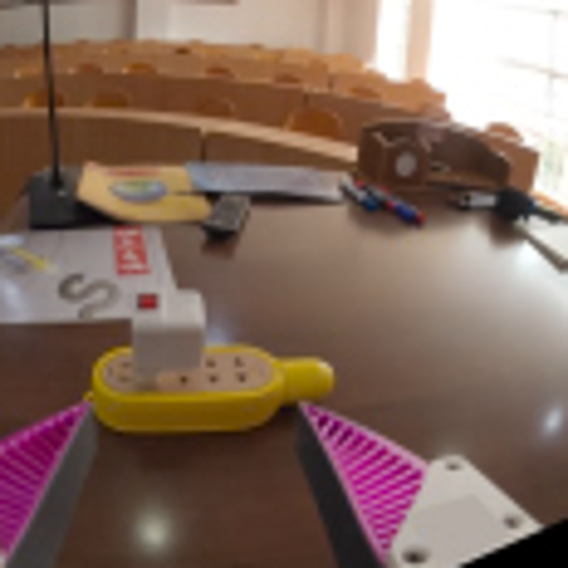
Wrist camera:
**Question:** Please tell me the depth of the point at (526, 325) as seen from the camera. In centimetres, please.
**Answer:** 48.7 cm

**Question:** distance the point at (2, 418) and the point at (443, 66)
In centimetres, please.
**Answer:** 652.5 cm

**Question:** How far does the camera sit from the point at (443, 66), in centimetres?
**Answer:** 532.6 cm

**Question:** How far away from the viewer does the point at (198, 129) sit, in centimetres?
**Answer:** 198.4 cm

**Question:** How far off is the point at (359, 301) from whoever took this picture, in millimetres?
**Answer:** 491 mm

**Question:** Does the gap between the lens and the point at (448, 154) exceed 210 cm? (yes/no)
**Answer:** no

